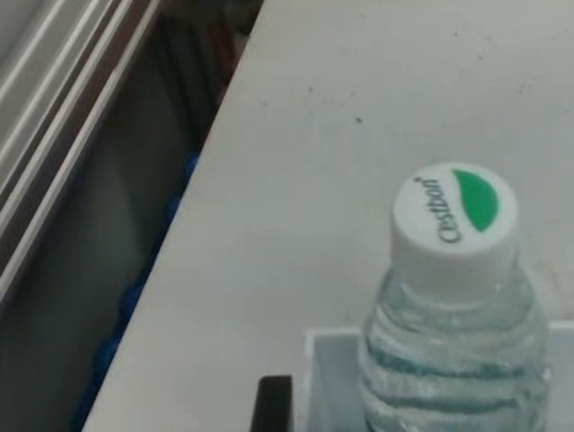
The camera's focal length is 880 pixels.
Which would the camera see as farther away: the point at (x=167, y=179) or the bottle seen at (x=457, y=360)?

the point at (x=167, y=179)

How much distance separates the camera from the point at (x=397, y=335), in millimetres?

244 mm

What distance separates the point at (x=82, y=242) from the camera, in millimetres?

814 mm

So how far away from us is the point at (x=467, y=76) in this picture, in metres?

0.532 m

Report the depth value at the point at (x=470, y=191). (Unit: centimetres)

22.0 cm

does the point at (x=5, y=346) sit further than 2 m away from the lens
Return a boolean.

false

